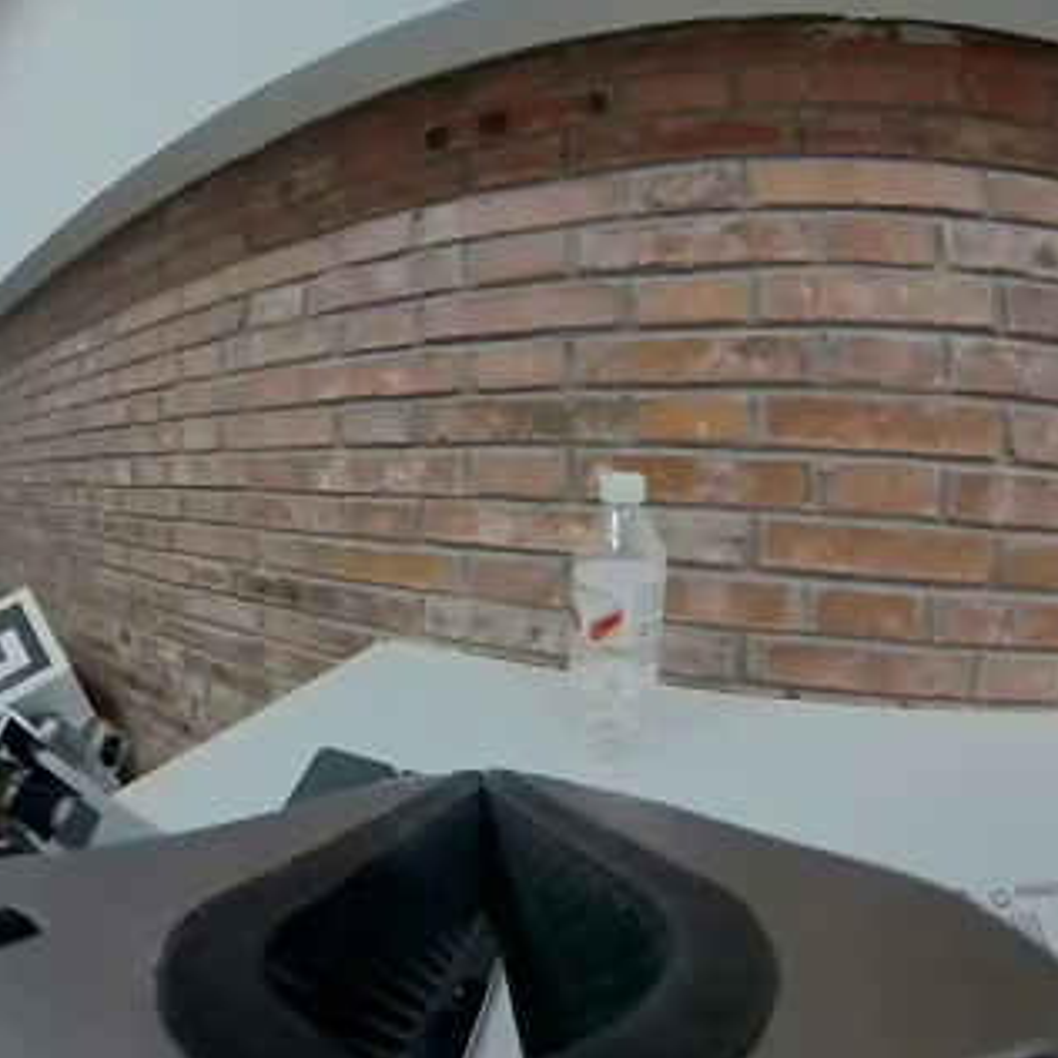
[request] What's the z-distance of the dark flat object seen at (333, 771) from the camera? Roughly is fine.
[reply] 225 millimeters
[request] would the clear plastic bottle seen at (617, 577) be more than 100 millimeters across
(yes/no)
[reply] no
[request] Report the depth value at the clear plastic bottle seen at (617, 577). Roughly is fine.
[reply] 352 millimeters
